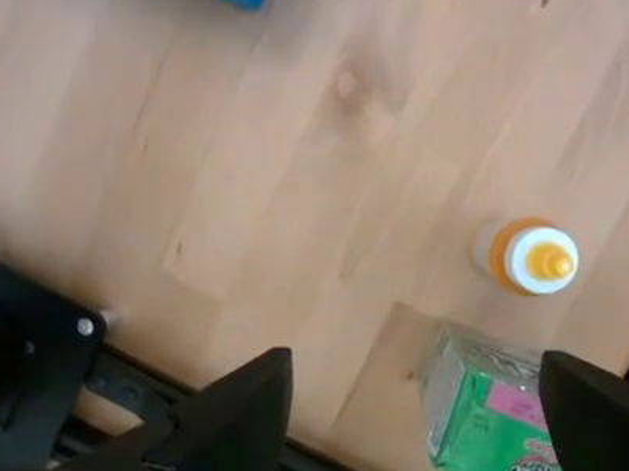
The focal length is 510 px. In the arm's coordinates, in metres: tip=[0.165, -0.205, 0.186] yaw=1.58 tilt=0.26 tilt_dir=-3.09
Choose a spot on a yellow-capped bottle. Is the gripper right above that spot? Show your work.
Yellow-capped bottle: pixel (525, 252)
Going straight down, the gripper lands at: (389, 285)
Error right in the picture ≈ 0.052 m
Error up in the picture ≈ 0.023 m
Picture right, in the arm's axes = (cos(yaw), sin(yaw)) = (cos(1.58), sin(1.58)) = (-0.009, 1.000)
Picture up, in the arm's axes = (-sin(yaw), cos(yaw)) = (-1.000, -0.009)
Move = error right * picture right + error up * picture up = 0.052 * (-0.009, 1.000) + 0.023 * (-1.000, -0.009) = (-0.023, 0.052) m
New position = tip + move = (0.165, -0.205) + (-0.023, 0.052) = (0.142, -0.153) m
Length of the move = sqrt((-0.023)^2 + 0.052^2) = 0.057 m
Lined up (within 0.02 m)? 0.057 >= 0.02, so no
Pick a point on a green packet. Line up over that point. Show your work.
Green packet: pixel (486, 441)
Going straight down, the gripper lands at: (389, 285)
Error right in the picture ≈ 0.033 m
Error up in the picture ≈ -0.045 m
Picture right, in the arm's axes = (cos(yaw), sin(yaw)) = (cos(1.58), sin(1.58)) = (-0.009, 1.000)
Picture up, in the arm's axes = (-sin(yaw), cos(yaw)) = (-1.000, -0.009)
Move = error right * picture right + error up * picture up = 0.033 * (-0.009, 1.000) + (-0.045) * (-1.000, -0.009) = (0.045, 0.033) m
New position = tip + move = (0.165, -0.205) + (0.045, 0.033) = (0.210, -0.172) m
Length of the move = sqrt(0.045^2 + 0.033^2) = 0.056 m
Lined up before moving (within 0.02 m)? 0.056 >= 0.02, so no
